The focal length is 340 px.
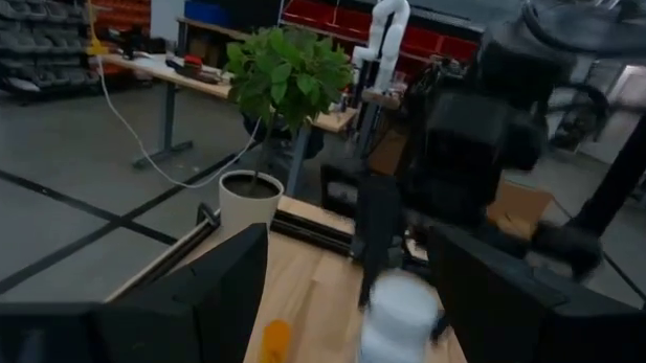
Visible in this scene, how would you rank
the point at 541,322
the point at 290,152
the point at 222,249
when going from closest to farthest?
the point at 541,322 → the point at 222,249 → the point at 290,152

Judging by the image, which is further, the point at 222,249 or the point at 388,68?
the point at 388,68

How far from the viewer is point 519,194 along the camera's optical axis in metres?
2.569

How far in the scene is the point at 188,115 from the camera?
4118 millimetres

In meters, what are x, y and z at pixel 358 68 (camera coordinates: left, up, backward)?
(-0.259, 0.820, -2.459)

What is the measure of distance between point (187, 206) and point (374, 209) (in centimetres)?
238.4

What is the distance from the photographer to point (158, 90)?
483.2cm

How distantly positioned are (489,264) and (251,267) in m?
0.057

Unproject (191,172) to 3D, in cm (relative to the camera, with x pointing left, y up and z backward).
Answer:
(111.6, 8.0, -286.5)

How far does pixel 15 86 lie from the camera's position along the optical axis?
3.226 metres

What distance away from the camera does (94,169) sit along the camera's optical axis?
253.0 cm

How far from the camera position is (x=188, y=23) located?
15.488 feet

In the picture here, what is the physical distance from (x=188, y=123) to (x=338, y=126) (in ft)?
7.590

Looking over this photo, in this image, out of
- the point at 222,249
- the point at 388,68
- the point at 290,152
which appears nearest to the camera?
the point at 222,249

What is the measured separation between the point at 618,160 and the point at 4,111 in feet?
13.979

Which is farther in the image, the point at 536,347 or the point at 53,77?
the point at 53,77

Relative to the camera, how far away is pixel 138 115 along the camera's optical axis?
3.749 m

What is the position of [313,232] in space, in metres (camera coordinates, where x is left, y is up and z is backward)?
(0.023, -0.128, -0.848)

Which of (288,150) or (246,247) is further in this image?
(288,150)

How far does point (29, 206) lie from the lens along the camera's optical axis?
1994 mm

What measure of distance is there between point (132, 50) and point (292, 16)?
8.816 feet

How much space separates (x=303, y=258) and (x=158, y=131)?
3.254 meters

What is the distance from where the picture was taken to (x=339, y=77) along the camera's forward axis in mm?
583
